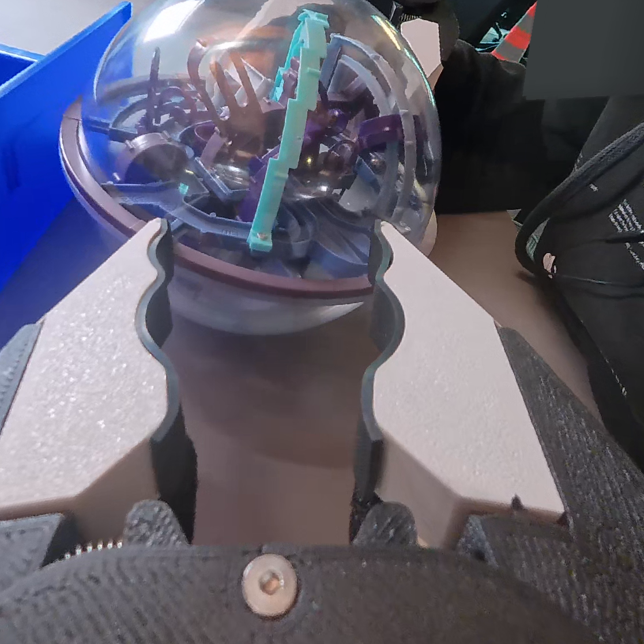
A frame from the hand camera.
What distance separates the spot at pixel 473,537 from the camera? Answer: Looks like 6.7 centimetres.
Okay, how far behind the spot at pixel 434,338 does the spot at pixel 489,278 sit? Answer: Around 24.9 centimetres deeper.
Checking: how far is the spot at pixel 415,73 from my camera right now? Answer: Its depth is about 16.1 centimetres.
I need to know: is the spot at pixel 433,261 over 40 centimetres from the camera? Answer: No.
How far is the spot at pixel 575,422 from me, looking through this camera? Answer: Looks like 8.0 centimetres.
